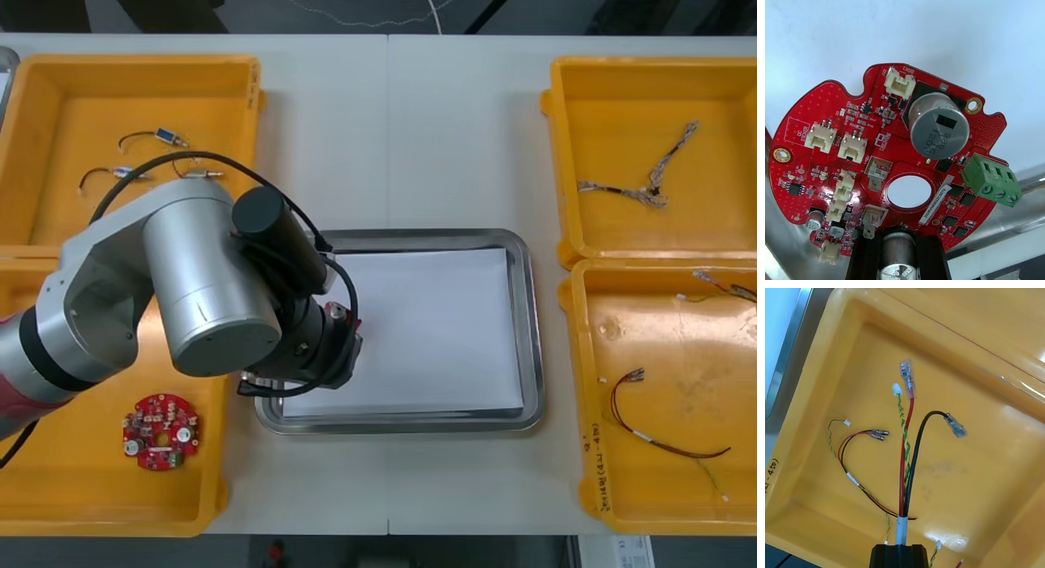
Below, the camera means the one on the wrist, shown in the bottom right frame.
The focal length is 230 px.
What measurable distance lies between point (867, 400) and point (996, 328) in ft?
0.570

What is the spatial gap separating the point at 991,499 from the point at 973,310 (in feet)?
0.800

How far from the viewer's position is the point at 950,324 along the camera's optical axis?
0.692 ft

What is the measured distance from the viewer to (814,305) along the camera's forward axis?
10.68 inches

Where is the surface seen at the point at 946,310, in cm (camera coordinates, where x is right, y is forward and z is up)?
(3.7, 20.9, 10.4)

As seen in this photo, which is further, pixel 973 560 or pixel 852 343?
pixel 973 560

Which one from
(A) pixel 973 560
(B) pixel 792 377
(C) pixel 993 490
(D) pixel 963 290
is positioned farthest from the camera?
(A) pixel 973 560

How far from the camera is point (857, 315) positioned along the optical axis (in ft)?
0.811

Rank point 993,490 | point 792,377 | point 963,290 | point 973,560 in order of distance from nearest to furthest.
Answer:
point 963,290, point 792,377, point 993,490, point 973,560

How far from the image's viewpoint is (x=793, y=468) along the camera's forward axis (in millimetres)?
287

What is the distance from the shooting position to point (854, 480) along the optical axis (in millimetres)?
313

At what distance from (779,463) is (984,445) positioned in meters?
0.248

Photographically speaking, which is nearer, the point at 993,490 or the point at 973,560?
the point at 993,490

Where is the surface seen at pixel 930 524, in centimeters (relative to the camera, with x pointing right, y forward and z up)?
(3.7, 33.1, -14.2)

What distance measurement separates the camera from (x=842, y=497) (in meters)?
0.323

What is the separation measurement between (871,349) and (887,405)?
0.228 feet

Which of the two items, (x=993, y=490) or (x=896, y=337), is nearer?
(x=896, y=337)

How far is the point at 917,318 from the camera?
0.210 m

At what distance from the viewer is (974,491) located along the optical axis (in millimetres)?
318

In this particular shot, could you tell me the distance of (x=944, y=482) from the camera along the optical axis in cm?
31.6

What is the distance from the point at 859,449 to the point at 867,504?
0.084m

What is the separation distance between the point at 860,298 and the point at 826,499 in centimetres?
25.8

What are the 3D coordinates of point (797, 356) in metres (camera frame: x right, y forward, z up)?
(-0.132, 0.284, 0.088)
